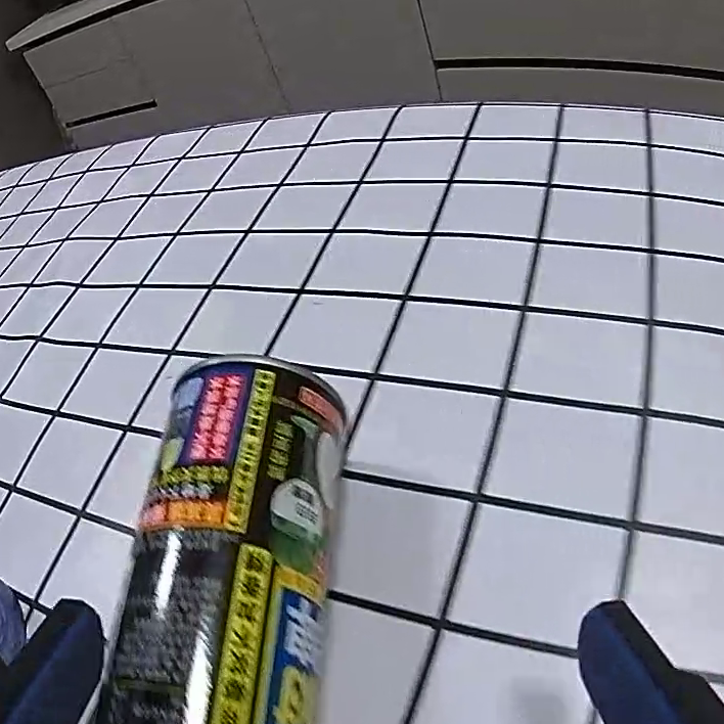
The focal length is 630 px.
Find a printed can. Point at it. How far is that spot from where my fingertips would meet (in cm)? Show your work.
Where the fingertips would meet: at (343, 606), depth ≈ 12.9 cm
Printed can: at (220, 618), depth ≈ 12.7 cm
Forward = object depth - fingertip depth = 12.7 - 12.9 = -0.2 cm
Right of the fingertips ≈ -2.6 cm
Down from the fingertips ≈ 0.2 cm
Straight-line distance = sqrt(forward^2 + right^2 + down^2) = sqrt((-0.2)^2 + (-2.6)^2 + 0.2^2) = 2.6 cm
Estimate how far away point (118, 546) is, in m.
0.204
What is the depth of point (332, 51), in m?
1.336
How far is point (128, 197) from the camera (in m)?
0.354
